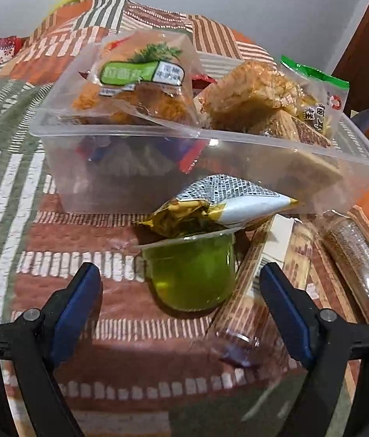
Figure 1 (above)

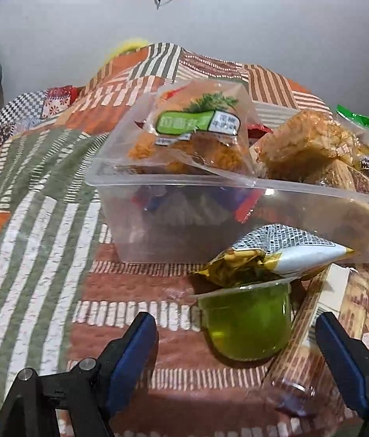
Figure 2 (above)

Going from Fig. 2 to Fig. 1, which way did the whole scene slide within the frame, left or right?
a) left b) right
a

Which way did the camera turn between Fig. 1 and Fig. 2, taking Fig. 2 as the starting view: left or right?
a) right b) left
a

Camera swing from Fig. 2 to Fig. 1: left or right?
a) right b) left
a

